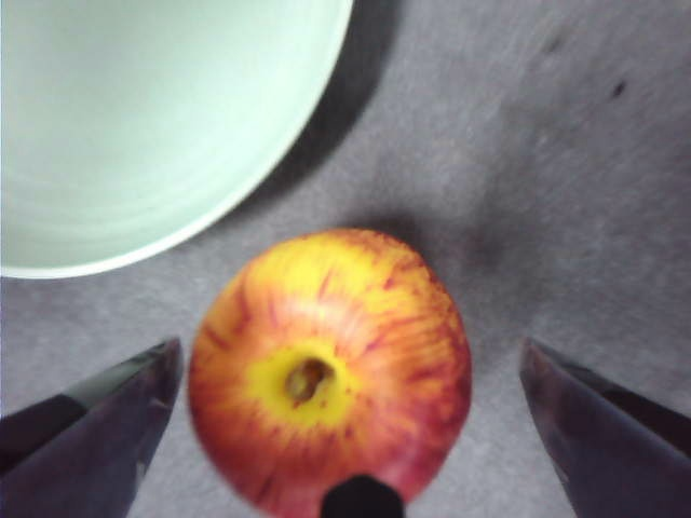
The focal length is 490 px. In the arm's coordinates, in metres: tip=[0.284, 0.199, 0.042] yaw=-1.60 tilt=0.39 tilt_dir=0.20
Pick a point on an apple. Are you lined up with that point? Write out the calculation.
Apple: at (329, 367)
Where the gripper would land: (353, 351)
Gap right in the image ≈ -0.004 m
Gap up in the image ≈ 0.001 m
Image right, in the arm's axes = (cos(yaw), sin(yaw)) = (cos(-1.60), sin(-1.60)) = (-0.029, -1.000)
Image up, in the arm's axes = (-sin(yaw), cos(yaw)) = (1.000, -0.029)
Move = gap right · image right + gap up · image up = -0.004 · (-0.029, -1.000) + 0.001 · (1.000, -0.029) = (0.001, 0.004) m
Target = tip + move = (0.284, 0.199) + (0.001, 0.004) = (0.285, 0.203) m
Distance to move = √(0.001² + 0.004²) = 0.004 m
Lined up (within 0.02 m)? 0.004 < 0.02, so yes
